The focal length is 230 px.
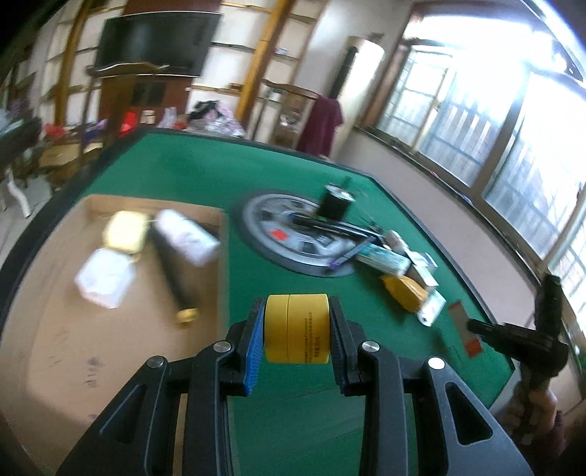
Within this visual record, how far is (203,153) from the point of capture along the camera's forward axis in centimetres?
48.0

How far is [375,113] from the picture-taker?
69.17 inches

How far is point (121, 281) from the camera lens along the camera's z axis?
0.162m

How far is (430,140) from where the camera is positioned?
137.4cm

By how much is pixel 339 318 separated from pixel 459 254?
1.324 metres

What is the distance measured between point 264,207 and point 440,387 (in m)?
0.359

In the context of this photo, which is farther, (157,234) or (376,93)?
(376,93)

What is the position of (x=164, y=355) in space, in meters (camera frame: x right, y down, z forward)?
(-0.107, 0.087, 0.148)

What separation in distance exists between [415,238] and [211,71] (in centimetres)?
214.7

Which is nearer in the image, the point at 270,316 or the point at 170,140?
the point at 270,316

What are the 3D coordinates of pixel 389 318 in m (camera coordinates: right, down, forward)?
(0.129, 0.094, 0.277)

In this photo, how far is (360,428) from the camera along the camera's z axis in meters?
0.152

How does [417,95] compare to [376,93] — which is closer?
[417,95]

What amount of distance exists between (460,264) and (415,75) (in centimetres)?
176.0

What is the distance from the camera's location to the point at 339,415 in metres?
0.160

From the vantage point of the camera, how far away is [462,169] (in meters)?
1.161

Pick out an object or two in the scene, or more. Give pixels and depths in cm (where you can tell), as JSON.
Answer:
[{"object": "black tube", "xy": [172, 273], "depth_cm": 20.8}, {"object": "yellow tape roll", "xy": [297, 328], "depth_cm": 9.7}, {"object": "white box", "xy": [105, 277], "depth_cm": 14.9}, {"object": "white carton", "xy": [188, 236], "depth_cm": 21.8}, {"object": "round grey disc", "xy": [289, 234], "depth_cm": 34.0}, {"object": "cardboard box", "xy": [66, 352]}]

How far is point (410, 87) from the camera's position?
58.77 inches
